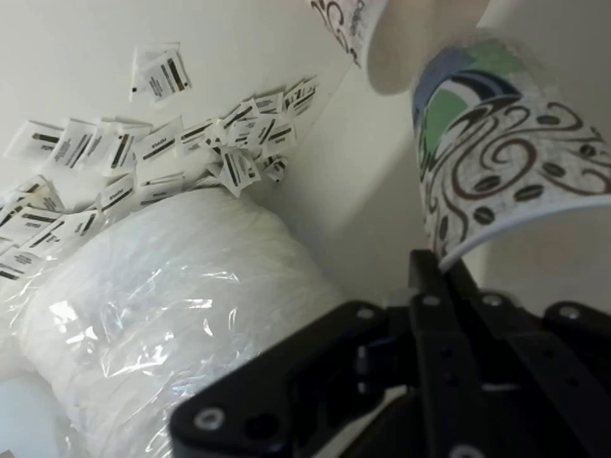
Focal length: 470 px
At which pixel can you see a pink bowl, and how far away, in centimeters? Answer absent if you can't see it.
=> absent
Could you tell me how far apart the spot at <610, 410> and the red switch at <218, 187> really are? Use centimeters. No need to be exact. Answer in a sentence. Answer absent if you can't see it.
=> absent
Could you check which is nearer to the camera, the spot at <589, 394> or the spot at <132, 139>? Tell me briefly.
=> Closer: the spot at <589, 394>
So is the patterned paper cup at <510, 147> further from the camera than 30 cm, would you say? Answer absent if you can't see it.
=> no
